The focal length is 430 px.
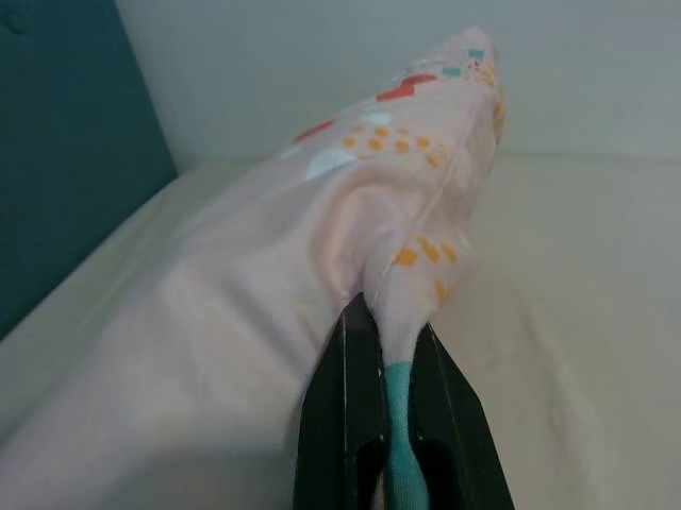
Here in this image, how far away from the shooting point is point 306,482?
61 mm

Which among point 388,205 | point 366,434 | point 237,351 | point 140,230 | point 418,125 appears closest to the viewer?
point 366,434

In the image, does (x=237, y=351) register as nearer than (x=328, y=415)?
No

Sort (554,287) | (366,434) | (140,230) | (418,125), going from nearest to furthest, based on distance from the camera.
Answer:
(366,434)
(418,125)
(554,287)
(140,230)

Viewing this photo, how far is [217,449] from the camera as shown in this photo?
0.289 feet

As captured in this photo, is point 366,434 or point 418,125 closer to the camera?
point 366,434

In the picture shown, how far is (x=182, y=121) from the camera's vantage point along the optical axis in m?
0.88

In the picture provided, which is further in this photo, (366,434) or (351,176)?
(351,176)

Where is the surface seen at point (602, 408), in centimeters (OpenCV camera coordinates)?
(21.2, 12.9, 34.4)

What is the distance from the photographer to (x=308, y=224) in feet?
0.39

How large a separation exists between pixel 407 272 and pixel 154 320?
0.210 ft

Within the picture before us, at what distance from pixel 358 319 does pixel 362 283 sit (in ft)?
0.06

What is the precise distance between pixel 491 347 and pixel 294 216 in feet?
1.12

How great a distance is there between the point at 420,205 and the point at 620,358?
355 mm

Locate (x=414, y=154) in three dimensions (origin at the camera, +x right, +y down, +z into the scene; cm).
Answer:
(2.8, -3.4, 15.8)

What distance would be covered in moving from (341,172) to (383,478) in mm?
91

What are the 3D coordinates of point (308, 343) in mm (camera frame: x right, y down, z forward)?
(-7, 22, 101)

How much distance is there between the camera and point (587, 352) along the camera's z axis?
0.39 meters

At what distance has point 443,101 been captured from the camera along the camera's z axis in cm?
21.0

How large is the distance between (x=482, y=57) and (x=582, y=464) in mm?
298

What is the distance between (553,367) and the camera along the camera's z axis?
1.249ft

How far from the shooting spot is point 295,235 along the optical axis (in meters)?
0.12

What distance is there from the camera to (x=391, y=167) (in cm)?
14.4
